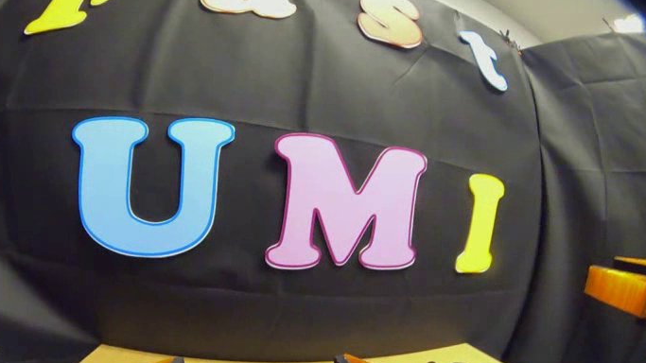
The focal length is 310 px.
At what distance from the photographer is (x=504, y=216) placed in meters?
0.784

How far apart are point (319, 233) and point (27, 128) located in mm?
763

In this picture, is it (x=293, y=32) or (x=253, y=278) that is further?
(x=293, y=32)

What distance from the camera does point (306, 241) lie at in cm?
61.4

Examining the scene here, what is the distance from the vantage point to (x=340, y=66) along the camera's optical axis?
0.698 m

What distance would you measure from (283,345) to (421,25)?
112.4cm

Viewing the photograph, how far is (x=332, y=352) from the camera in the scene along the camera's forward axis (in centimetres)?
66.2

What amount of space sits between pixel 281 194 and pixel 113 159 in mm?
364

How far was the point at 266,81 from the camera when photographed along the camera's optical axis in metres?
0.637

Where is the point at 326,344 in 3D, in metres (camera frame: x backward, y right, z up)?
(-0.656, 0.028, -0.456)

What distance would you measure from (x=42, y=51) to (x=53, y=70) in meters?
0.116

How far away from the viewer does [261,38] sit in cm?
65.7

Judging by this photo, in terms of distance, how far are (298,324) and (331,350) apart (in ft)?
0.454

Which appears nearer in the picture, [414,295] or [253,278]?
[253,278]

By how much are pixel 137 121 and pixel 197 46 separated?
0.826 ft

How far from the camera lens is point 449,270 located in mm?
723

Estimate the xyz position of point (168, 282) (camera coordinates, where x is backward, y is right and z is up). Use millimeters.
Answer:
(-545, -322, -239)

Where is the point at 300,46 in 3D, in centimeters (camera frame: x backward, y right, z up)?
(-67.9, -3.8, 37.8)

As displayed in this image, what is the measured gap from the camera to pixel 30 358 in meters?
0.352

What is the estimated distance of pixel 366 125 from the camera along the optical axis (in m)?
0.682
